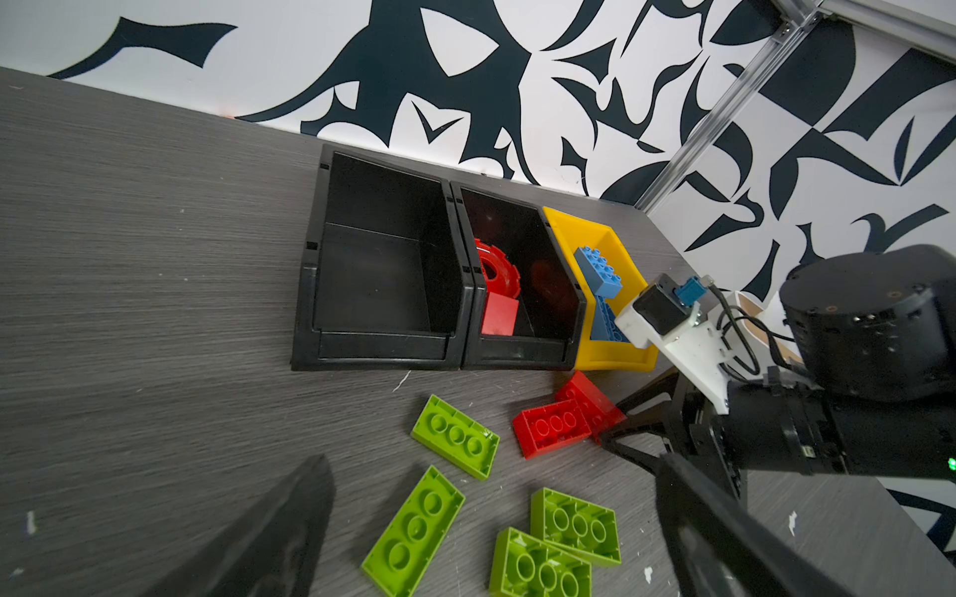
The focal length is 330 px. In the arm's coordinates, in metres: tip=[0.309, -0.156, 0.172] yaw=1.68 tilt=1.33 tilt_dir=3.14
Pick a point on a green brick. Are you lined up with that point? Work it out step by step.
Green brick: pixel (396, 562)
Going straight down, the gripper lands at: (376, 582)
Error right in the picture ≈ 0.010 m
Error up in the picture ≈ 0.010 m
Picture right, in the arm's axes = (cos(yaw), sin(yaw)) = (cos(1.68), sin(1.68)) = (-0.109, 0.994)
Picture up, in the arm's axes = (-sin(yaw), cos(yaw)) = (-0.994, -0.109)
Move = error right × picture right + error up × picture up = 0.010 × (-0.109, 0.994) + 0.010 × (-0.994, -0.109) = (-0.011, 0.009) m
New position = tip + move = (0.309, -0.156) + (-0.011, 0.009) = (0.298, -0.147) m
Distance to move = √((-0.011)² + 0.009²) = 0.014 m
Lined up (within 0.02 m)? 0.014 < 0.02, so yes
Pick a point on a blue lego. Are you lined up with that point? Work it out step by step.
Blue lego: pixel (602, 278)
Going straight down, the gripper lands at: (376, 582)
Error right in the picture ≈ 0.180 m
Error up in the picture ≈ 0.250 m
Picture right, in the arm's axes = (cos(yaw), sin(yaw)) = (cos(1.68), sin(1.68)) = (-0.109, 0.994)
Picture up, in the arm's axes = (-sin(yaw), cos(yaw)) = (-0.994, -0.109)
Move = error right × picture right + error up × picture up = 0.180 × (-0.109, 0.994) + 0.250 × (-0.994, -0.109) = (-0.268, 0.152) m
New position = tip + move = (0.309, -0.156) + (-0.268, 0.152) = (0.041, -0.004) m
Distance to move = √((-0.268)² + 0.152²) = 0.308 m
Lined up (within 0.02 m)? 0.308 ≥ 0.02, so no
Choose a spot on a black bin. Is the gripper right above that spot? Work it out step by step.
Black bin: pixel (386, 280)
Going straight down, the gripper lands at: (376, 582)
Error right in the picture ≈ -0.041 m (measured parallel to the ground, though from here the point appears right of the landing spot)
Error up in the picture ≈ 0.219 m
Picture right, in the arm's axes = (cos(yaw), sin(yaw)) = (cos(1.68), sin(1.68)) = (-0.109, 0.994)
Picture up, in the arm's axes = (-sin(yaw), cos(yaw)) = (-0.994, -0.109)
Move = error right × picture right + error up × picture up = -0.041 × (-0.109, 0.994) + 0.219 × (-0.994, -0.109) = (-0.213, -0.065) m
New position = tip + move = (0.309, -0.156) + (-0.213, -0.065) = (0.096, -0.221) m
Distance to move = √((-0.213)² + (-0.065)²) = 0.223 m
Lined up (within 0.02 m)? 0.223 ≥ 0.02, so no
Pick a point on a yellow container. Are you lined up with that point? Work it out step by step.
Yellow container: pixel (575, 233)
Going straight down, the gripper lands at: (376, 582)
Error right in the picture ≈ 0.166 m
Error up in the picture ≈ 0.332 m
Picture right, in the arm's axes = (cos(yaw), sin(yaw)) = (cos(1.68), sin(1.68)) = (-0.109, 0.994)
Picture up, in the arm's axes = (-sin(yaw), cos(yaw)) = (-0.994, -0.109)
Move = error right × picture right + error up × picture up = 0.166 × (-0.109, 0.994) + 0.332 × (-0.994, -0.109) = (-0.348, 0.129) m
New position = tip + move = (0.309, -0.156) + (-0.348, 0.129) = (-0.039, -0.027) m
Distance to move = √((-0.348)² + 0.129²) = 0.371 m
Lined up (within 0.02 m)? 0.371 ≥ 0.02, so no
